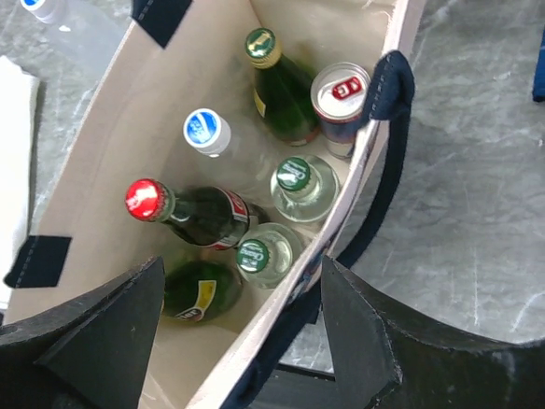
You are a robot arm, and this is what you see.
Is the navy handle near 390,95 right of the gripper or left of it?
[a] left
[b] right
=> [b] right
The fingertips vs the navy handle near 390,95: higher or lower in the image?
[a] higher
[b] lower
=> [b] lower
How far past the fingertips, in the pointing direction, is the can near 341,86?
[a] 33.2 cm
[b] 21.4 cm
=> [b] 21.4 cm
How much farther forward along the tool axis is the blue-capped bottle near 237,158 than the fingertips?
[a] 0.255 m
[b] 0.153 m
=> [b] 0.153 m
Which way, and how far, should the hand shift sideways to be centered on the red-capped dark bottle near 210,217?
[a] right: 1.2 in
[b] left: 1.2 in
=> [b] left: 1.2 in
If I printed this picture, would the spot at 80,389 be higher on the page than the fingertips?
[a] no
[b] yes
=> [a] no
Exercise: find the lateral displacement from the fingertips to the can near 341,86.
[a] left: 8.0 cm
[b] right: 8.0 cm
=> [b] right: 8.0 cm
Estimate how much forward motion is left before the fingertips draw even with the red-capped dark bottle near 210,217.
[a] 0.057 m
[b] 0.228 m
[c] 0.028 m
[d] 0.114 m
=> [d] 0.114 m
